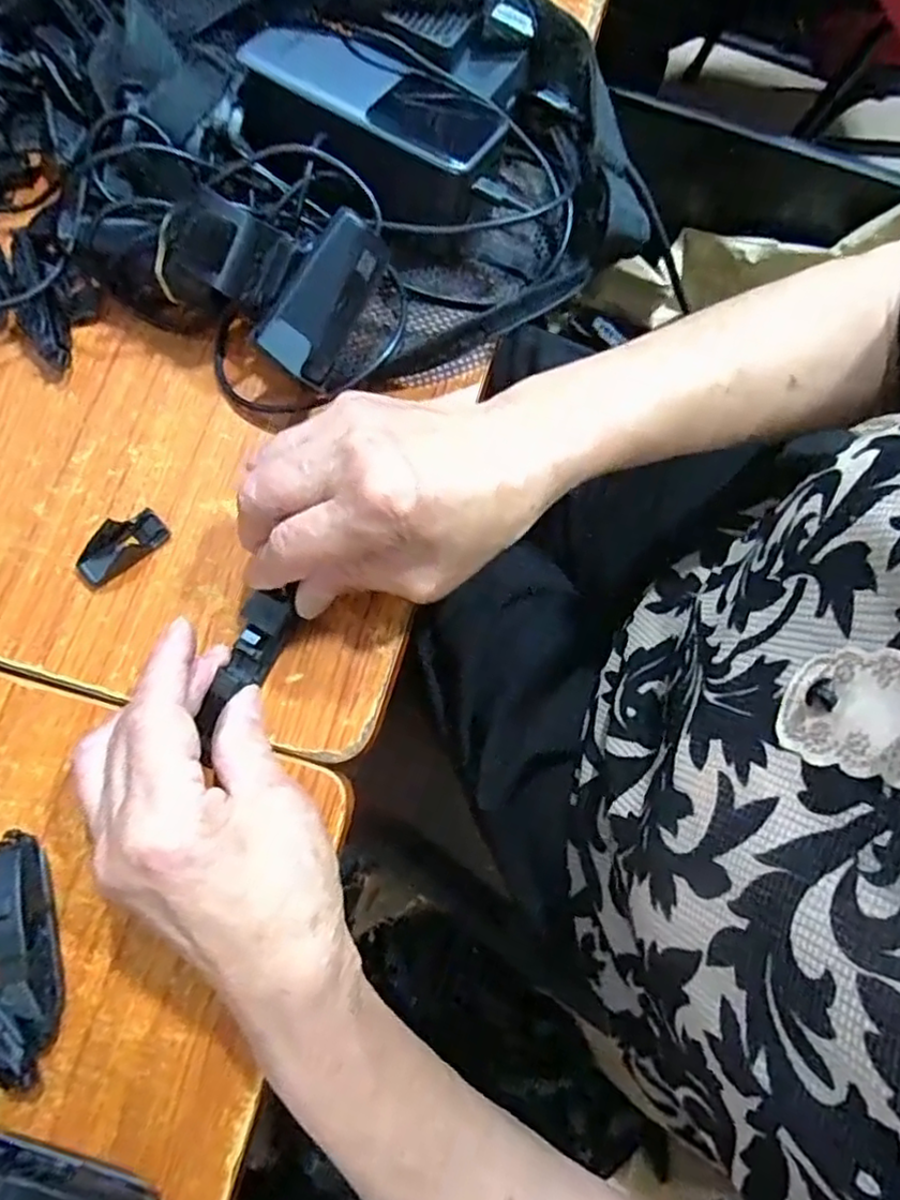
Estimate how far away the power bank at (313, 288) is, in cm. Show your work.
Opposite edges: (373, 229), (281, 368)
Actual size ≈ 7.6 cm
Apparent size = √((373 − 281)² + (368 − 229)²) = 167 px
Focal length ≈ 690 px
Depth = focal length × actual size ÷ apparent size = 690 × 7.6 ÷ 167 = 31.4 cm
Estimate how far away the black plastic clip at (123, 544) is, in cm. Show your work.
Opposite edges: (77, 573), (158, 517)
Actual size ≈ 4.6 cm
Apparent size = √((158 − 77)² + (573 − 517)²) = 98 px
Depth = focal length × actual size ÷ apparent size = 690 × 4.6 ÷ 98 = 32.4 cm
